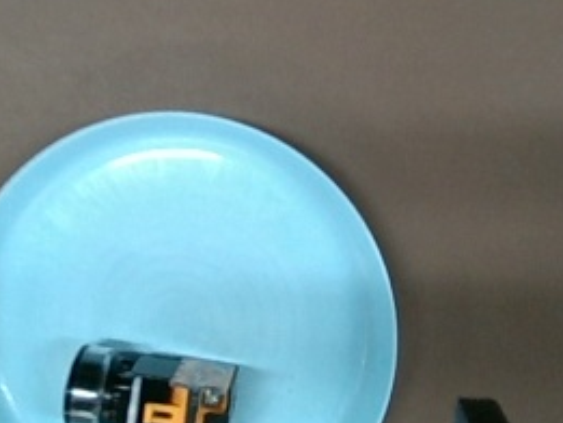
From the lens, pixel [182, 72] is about 35.7 centimetres away.
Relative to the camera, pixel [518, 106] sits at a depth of 35.2 centimetres.
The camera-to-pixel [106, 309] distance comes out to 36.8 centimetres.
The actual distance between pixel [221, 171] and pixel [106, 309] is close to 7.9 centimetres.
